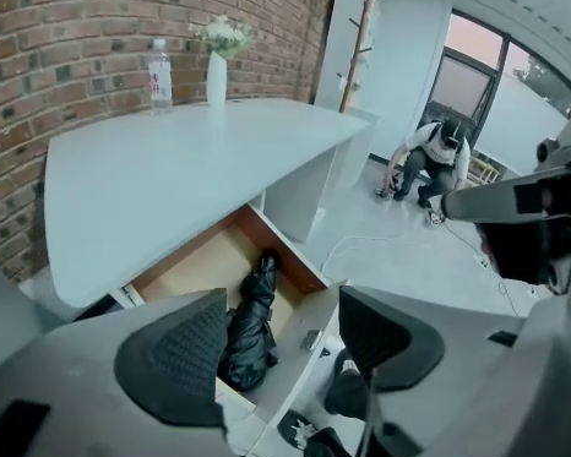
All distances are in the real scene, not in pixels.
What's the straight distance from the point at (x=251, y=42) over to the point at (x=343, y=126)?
approx 0.653 meters
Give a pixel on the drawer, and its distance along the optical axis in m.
(x=192, y=267), 0.366 meters
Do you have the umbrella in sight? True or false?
True.
